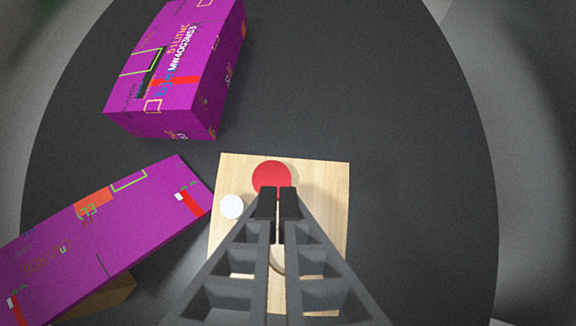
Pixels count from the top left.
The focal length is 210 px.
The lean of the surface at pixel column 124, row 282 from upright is 0°.
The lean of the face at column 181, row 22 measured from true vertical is 90°.
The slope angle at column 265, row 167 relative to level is 0°.
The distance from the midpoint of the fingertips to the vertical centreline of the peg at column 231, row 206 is 3.1 cm.
